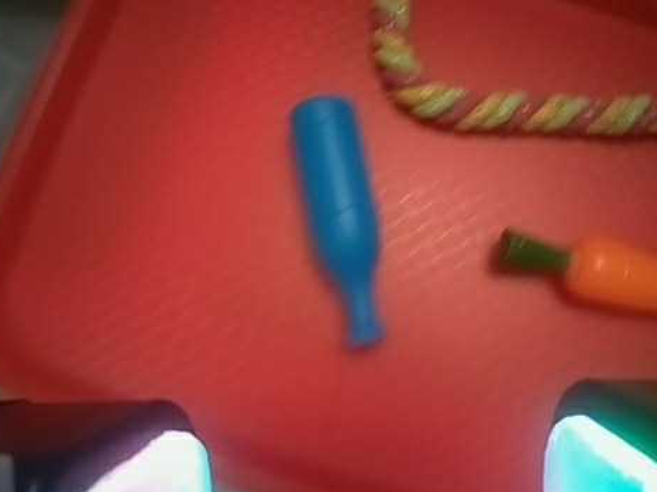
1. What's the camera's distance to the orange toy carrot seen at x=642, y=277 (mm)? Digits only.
208
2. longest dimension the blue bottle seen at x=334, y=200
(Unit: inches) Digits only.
4.3
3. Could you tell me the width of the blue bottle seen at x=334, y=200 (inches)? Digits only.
1.2
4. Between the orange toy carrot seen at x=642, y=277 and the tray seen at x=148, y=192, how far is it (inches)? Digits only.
9.6
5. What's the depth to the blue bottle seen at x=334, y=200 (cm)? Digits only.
19.8
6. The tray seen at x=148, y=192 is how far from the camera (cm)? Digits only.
23.6
